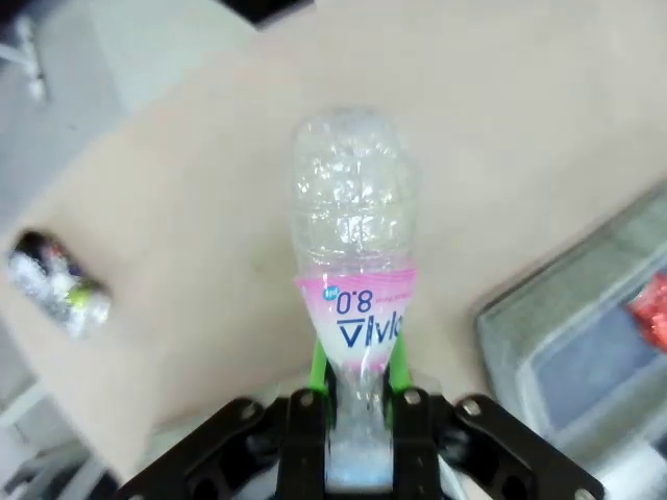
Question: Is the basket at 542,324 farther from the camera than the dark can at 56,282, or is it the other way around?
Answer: dark can

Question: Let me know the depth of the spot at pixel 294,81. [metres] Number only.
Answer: 0.262

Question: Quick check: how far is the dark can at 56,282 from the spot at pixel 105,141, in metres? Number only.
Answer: 0.131

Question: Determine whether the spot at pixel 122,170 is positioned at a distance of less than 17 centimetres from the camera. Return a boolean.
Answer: false

